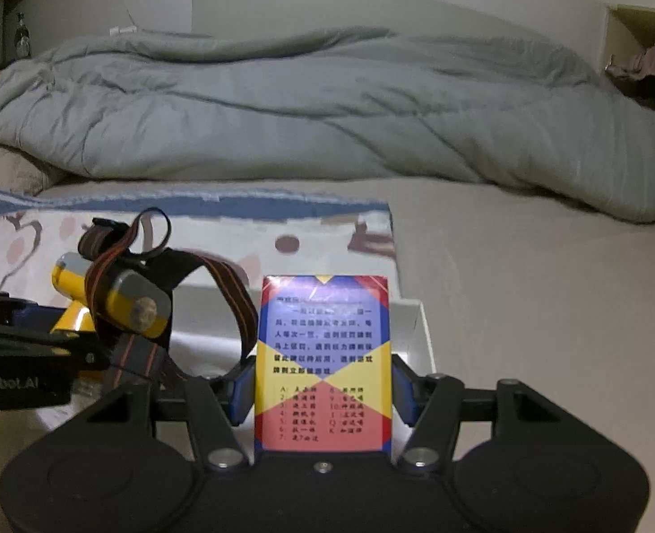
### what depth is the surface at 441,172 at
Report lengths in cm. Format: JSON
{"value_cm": 52.2}

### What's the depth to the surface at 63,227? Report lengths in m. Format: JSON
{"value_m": 0.335}

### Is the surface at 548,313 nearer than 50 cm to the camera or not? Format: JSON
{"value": true}

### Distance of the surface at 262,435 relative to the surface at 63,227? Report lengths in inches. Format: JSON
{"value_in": 16.2}

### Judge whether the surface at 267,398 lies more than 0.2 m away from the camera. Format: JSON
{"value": false}

